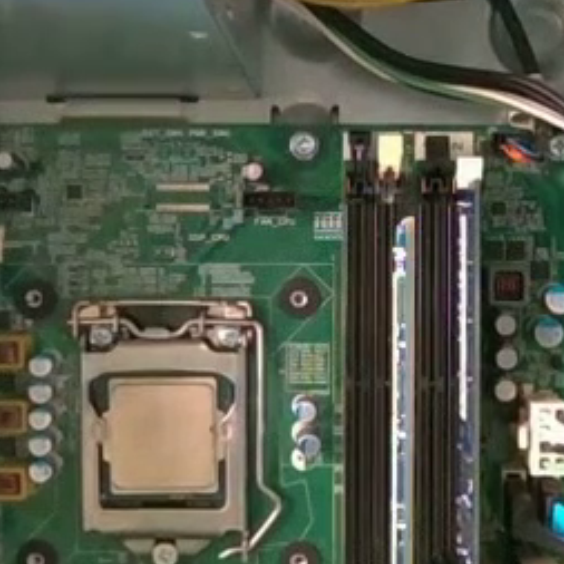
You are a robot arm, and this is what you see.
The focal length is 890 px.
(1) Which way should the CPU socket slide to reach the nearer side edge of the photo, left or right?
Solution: left
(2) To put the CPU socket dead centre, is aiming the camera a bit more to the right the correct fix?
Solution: no
